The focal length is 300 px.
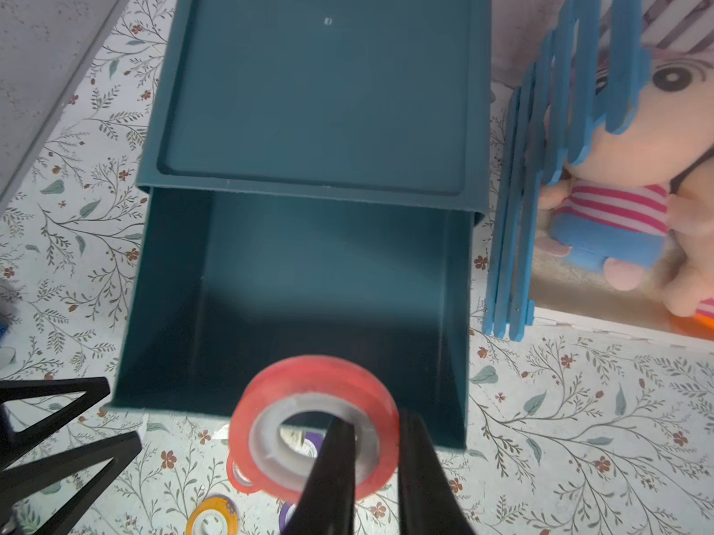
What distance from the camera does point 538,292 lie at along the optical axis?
29.2 cm

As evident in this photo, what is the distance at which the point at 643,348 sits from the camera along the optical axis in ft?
1.08

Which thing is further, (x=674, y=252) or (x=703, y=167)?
(x=674, y=252)

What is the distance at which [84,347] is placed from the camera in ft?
1.31

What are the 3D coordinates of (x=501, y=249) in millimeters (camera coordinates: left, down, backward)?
(-167, -20, -334)

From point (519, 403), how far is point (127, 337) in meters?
0.37

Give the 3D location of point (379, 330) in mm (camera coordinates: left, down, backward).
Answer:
(-17, 41, -213)

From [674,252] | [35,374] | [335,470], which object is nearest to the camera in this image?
[335,470]

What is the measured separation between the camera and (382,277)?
0.22 m

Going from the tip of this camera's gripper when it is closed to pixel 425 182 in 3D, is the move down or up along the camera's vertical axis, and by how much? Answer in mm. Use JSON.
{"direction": "up", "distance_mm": 91}

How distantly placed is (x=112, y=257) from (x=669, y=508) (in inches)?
28.08

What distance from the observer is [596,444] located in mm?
322

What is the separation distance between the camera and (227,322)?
0.23m

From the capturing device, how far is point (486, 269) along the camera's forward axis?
0.36 m

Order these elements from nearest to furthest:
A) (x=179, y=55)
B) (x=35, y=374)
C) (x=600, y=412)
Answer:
(x=179, y=55), (x=600, y=412), (x=35, y=374)

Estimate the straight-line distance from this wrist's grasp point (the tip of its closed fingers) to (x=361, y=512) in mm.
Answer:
318

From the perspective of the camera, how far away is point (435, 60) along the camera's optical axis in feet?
0.55

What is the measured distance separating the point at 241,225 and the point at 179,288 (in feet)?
0.19

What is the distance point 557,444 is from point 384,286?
29.1cm

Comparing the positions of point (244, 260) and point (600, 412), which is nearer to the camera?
point (244, 260)

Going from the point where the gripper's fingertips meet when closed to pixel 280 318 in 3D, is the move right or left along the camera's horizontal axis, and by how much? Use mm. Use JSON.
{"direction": "left", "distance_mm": 62}

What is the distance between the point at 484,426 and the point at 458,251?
9.94 inches

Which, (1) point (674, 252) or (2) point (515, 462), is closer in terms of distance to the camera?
(1) point (674, 252)

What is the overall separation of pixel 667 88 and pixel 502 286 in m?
0.19

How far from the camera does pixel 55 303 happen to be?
41.1cm

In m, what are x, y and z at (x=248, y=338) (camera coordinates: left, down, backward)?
(0.077, 0.047, -0.222)

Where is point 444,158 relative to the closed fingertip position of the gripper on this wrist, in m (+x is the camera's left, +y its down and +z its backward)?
(-0.041, -0.104, -0.061)
